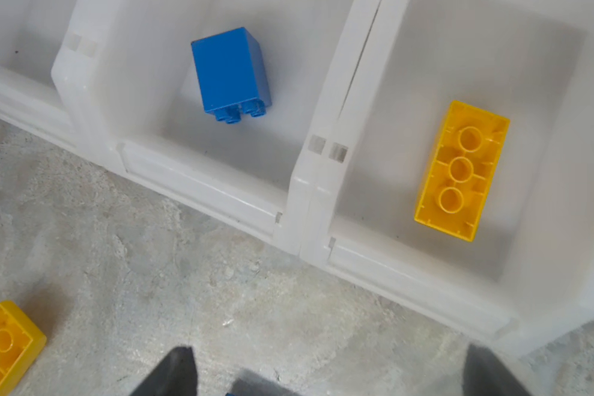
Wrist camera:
### Approaching the yellow lego seen at [469, 140] to sweep it over to the blue lego seen at [229, 60]: come at it from the left or right, in camera terms?
right

### Reading this photo left to right like a line of text, which comes first, the yellow lego seen at [469, 140] or the blue lego seen at [229, 60]?
the blue lego

